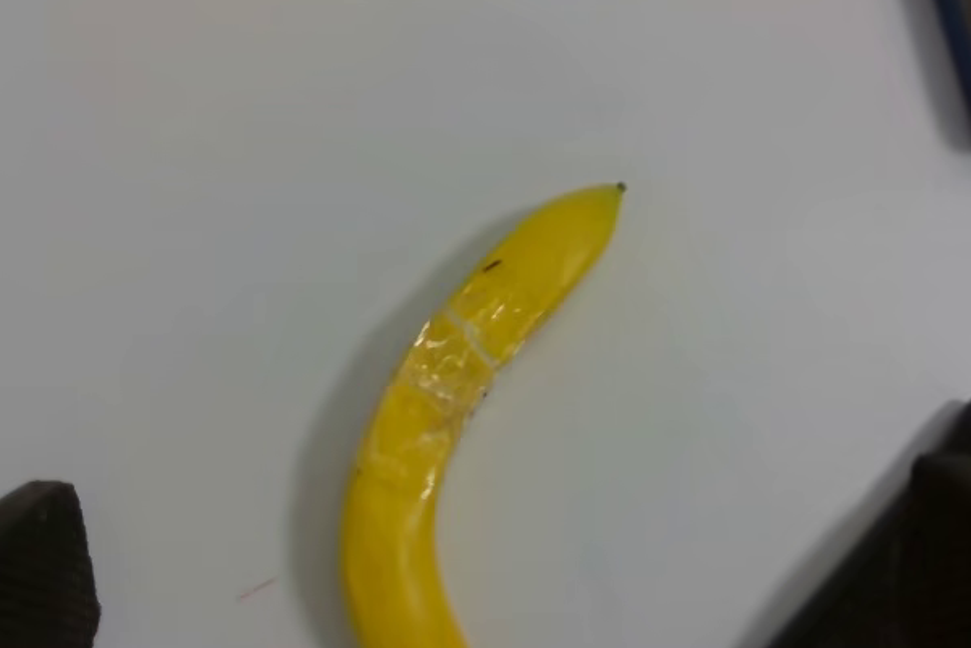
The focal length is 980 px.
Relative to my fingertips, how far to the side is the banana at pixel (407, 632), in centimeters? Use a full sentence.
The side-to-side move that centers the gripper on the banana at pixel (407, 632) is 1.9 centimeters left.
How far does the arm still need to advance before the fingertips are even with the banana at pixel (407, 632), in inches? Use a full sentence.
The forward offset of the banana at pixel (407, 632) from the gripper's fingertips along the gripper's axis is 5.3 inches.
